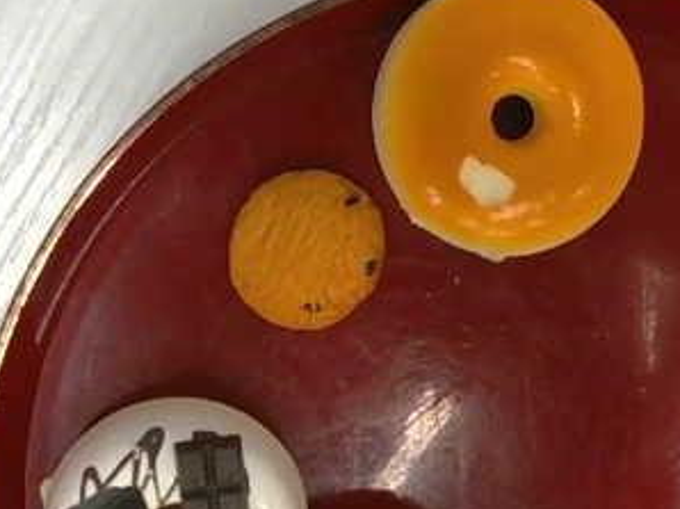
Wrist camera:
Looking at the small chip cookie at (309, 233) and the orange donut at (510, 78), which would measure shorter in length if you took a ruler to it?
=> the small chip cookie
When the small chip cookie is moved to the dark red tray at (523, 411), does it go right or left in the photo?
=> right
For the small chip cookie, the stationary target, which direction must the orange donut be moved horizontally in the image?
=> left
To place the orange donut at the small chip cookie, would a person move it down or up in the picture?
=> down
Where is the dark red tray at (523, 411) vertically in the frame compared to the orange donut, up or down?
=> down
